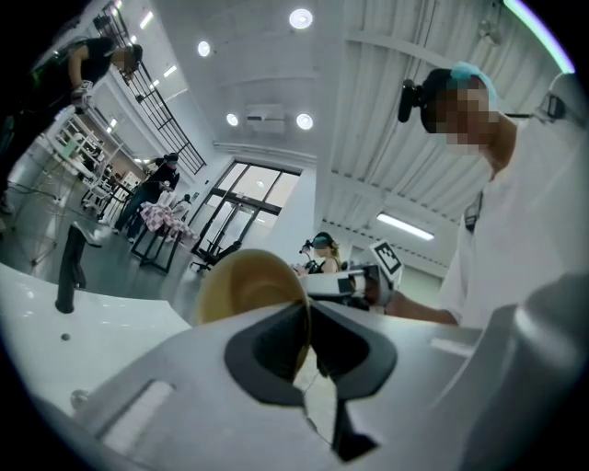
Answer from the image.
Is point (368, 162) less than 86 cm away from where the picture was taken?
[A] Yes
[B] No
[B] No

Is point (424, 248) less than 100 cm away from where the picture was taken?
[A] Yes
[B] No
[B] No

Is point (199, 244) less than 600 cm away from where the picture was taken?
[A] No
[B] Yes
[B] Yes

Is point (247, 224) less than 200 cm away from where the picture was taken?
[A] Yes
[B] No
[B] No

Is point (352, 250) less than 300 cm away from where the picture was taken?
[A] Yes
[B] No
[B] No

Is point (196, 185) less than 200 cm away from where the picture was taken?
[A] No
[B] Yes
[A] No

